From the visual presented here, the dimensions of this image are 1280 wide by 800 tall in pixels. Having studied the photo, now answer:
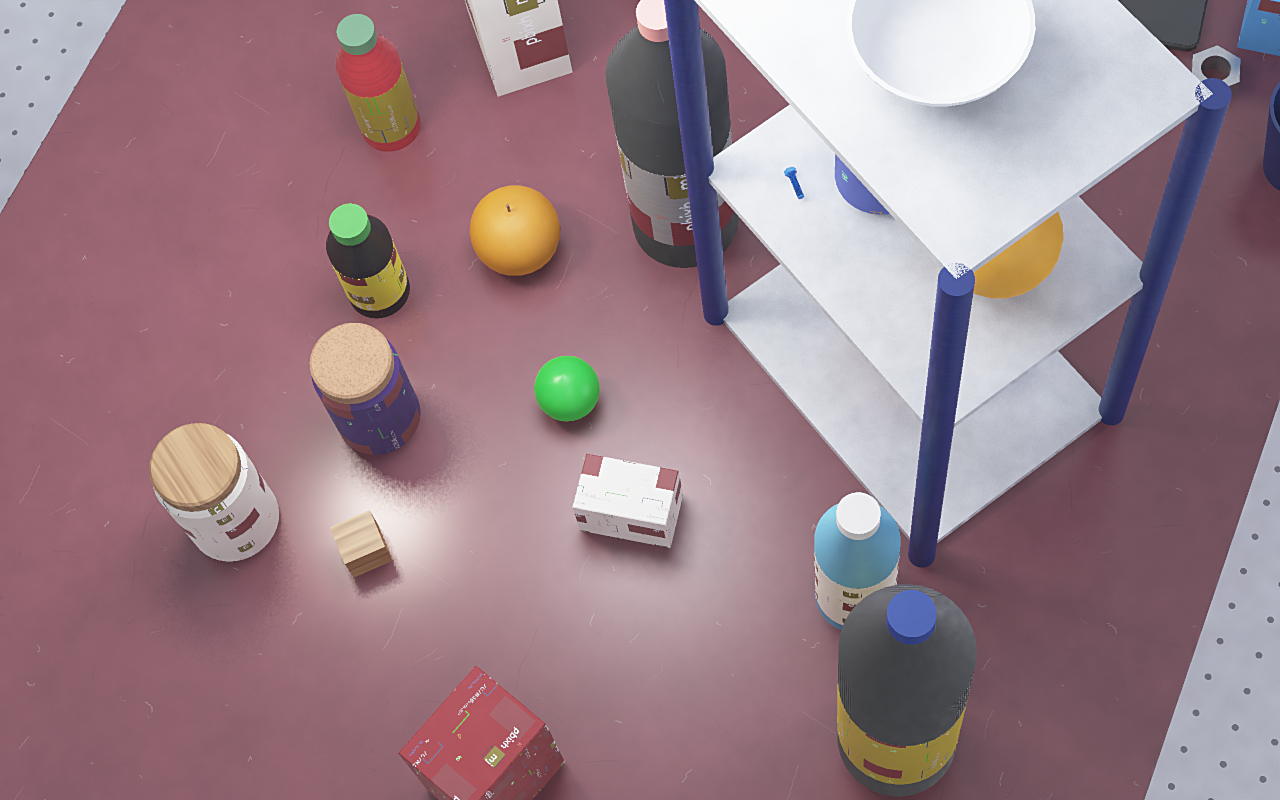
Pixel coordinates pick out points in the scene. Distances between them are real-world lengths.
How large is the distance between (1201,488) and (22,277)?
980 mm

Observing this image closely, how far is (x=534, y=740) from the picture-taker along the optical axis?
4.848 ft

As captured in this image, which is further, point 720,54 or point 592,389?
point 592,389

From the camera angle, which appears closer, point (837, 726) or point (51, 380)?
point (837, 726)

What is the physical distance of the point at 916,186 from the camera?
1208mm

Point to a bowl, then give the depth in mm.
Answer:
(940,46), 1238 mm

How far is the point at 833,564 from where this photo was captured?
148.4 cm

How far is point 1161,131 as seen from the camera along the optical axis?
1209 mm

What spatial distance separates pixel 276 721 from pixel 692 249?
1.624 feet

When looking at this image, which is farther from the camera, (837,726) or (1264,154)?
(1264,154)

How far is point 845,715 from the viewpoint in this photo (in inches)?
56.40

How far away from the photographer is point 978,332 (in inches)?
56.13

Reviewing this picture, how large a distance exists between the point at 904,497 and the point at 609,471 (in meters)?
0.230

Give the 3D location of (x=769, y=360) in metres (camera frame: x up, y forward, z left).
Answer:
(0.032, 1.688, -0.103)

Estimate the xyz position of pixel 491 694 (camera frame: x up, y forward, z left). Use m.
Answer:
(-0.207, 1.486, 0.104)

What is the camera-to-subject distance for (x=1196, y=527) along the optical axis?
1613mm

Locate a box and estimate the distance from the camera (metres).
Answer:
(628,500), 1.602 metres

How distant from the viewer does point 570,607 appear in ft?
5.345

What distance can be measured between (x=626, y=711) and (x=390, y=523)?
243 millimetres
